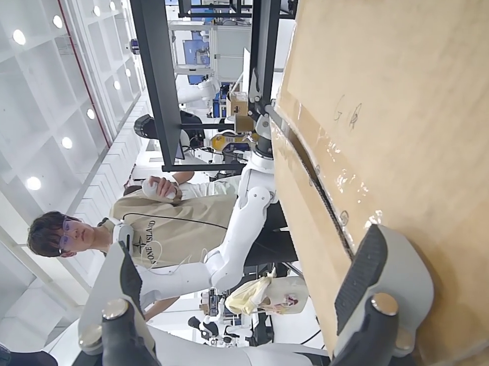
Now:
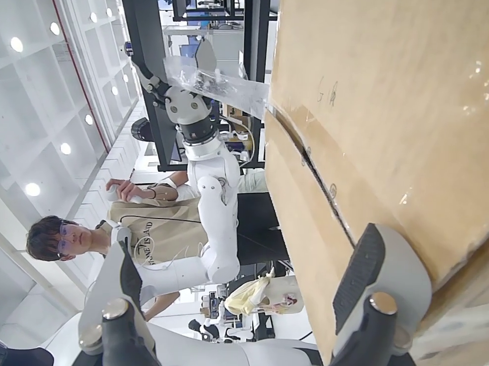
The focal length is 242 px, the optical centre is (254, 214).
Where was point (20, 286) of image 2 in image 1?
[20, 280]
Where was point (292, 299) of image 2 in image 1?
[293, 299]
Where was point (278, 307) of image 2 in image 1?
[279, 307]
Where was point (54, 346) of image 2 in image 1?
[57, 350]
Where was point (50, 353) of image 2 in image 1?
[54, 358]
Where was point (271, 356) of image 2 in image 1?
[275, 360]
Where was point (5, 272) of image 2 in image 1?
[5, 266]
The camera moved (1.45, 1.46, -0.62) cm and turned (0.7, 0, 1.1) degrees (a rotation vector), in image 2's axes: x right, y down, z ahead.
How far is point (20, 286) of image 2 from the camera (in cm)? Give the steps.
Same point in image 1: (20, 280)
Lens distortion: too large to triangulate
Estimated depth ≈ 320.2 cm
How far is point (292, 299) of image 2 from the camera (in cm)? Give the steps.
Same point in image 1: (293, 299)
Lens distortion: small
Without the rotation = (293, 299) rotated by (-0.7, 0, -1.1) degrees = (295, 302)
Disparity in x = 295 − 292 = 3 px, too small to triangulate
Estimated depth ≈ 144.8 cm
